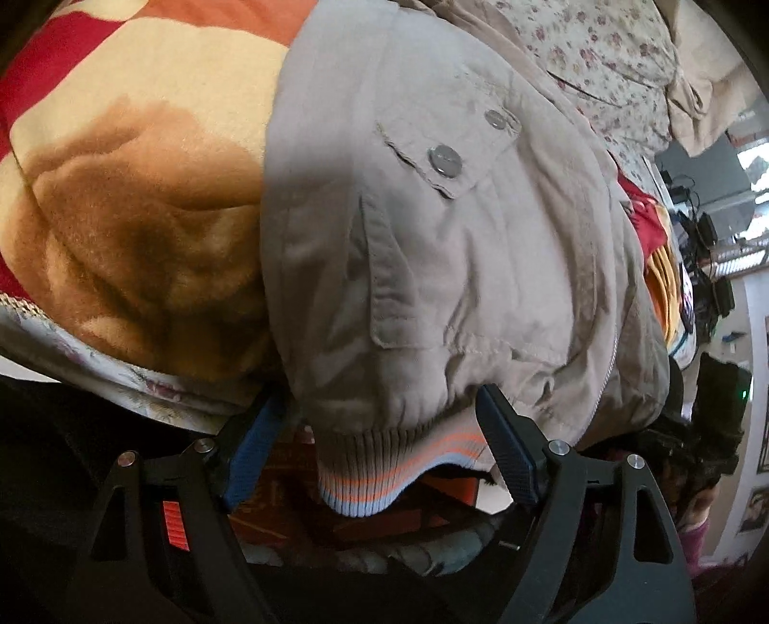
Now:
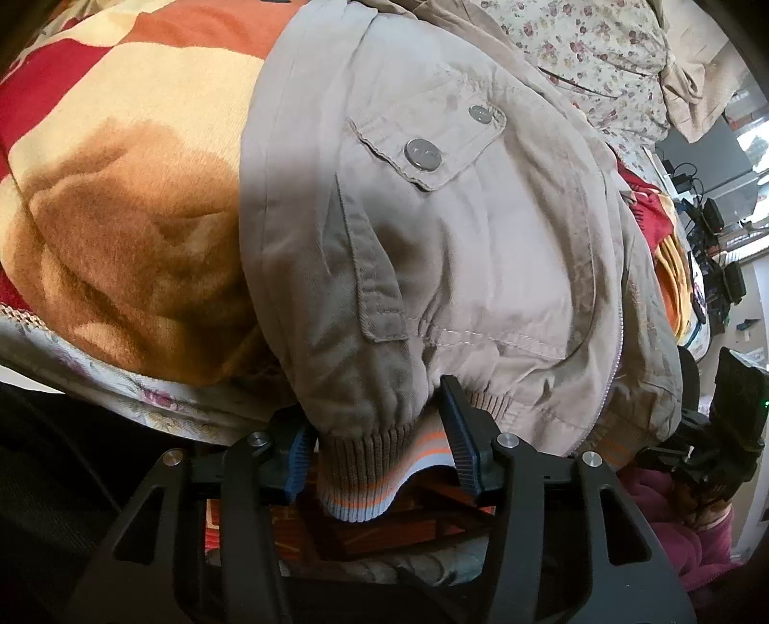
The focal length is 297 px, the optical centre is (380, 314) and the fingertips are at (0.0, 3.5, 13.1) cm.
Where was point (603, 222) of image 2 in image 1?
[607, 235]
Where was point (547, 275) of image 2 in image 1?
[554, 284]
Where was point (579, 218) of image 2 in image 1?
[585, 230]
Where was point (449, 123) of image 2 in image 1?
[468, 128]
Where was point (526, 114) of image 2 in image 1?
[540, 122]
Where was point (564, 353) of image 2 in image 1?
[566, 358]
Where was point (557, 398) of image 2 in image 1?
[556, 399]
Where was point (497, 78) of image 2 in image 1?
[514, 84]
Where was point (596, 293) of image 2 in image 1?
[597, 303]
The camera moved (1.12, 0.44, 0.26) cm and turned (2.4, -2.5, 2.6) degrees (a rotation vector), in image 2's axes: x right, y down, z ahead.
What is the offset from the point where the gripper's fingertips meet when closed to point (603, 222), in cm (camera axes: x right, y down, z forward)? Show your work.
In image 1: (607, 235)
Lens distortion: too large to triangulate
Depth by eye ≈ 12.0 cm
Right of the camera ≈ 11.9 cm
Down from the camera ≈ -4.9 cm
Offset = (right, down, depth) − fingertips = (11.9, -4.9, 12.0) − (0.0, 3.5, 13.1) = (11.9, -8.4, -1.1) cm
Would the fingertips close on that exact spot? no
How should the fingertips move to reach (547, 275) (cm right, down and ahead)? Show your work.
In image 1: (554, 284)
Lens distortion: too large to triangulate
Depth by eye ≈ 11.1 cm
Right of the camera ≈ 7.1 cm
Down from the camera ≈ -1.7 cm
Offset = (right, down, depth) − fingertips = (7.1, -1.7, 11.1) − (0.0, 3.5, 13.1) = (7.1, -5.2, -2.0) cm
Would the fingertips close on that exact spot? no
